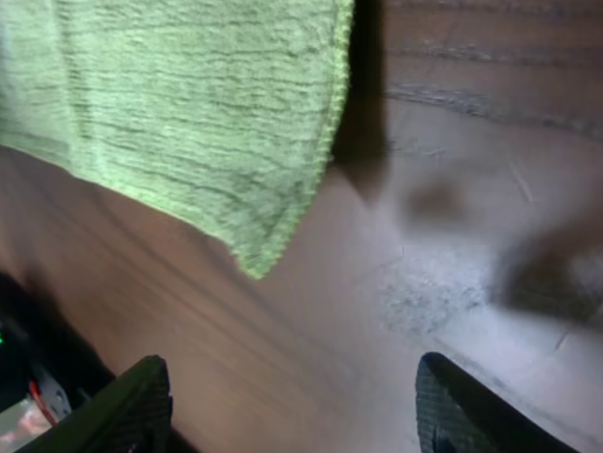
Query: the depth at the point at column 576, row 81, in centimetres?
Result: 8.0 cm
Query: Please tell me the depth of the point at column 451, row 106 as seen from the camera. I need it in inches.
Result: 3.7 in
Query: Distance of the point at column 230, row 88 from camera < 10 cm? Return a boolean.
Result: false
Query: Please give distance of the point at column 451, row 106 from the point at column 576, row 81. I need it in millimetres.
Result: 23 mm
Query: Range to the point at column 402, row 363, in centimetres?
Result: 13.1 cm
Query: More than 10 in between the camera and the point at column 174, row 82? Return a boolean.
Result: false
